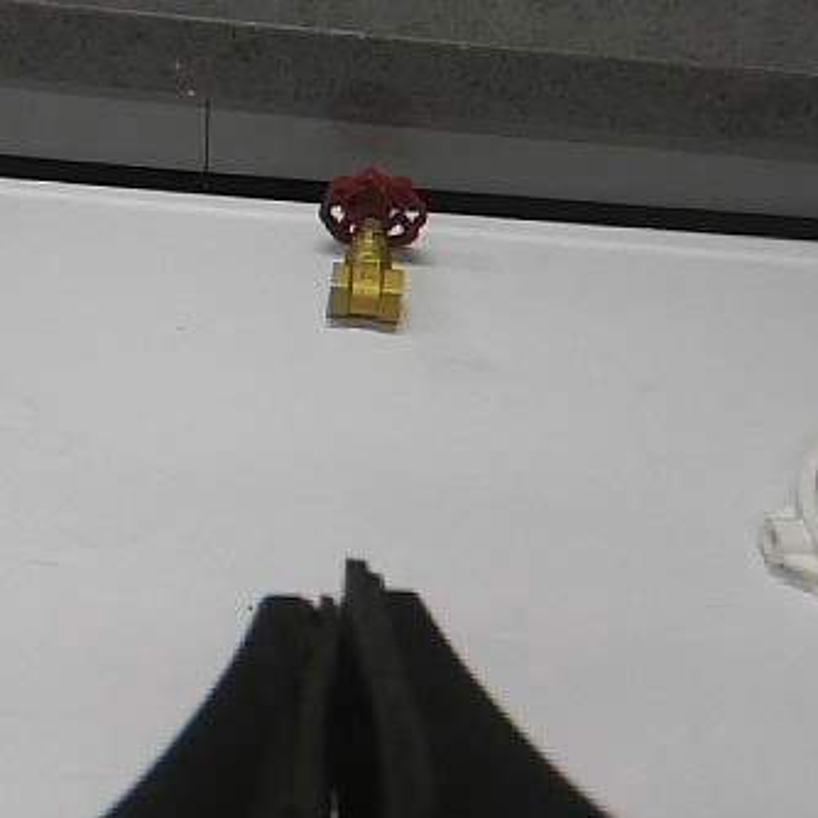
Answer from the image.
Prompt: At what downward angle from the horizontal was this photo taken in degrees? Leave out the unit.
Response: 41

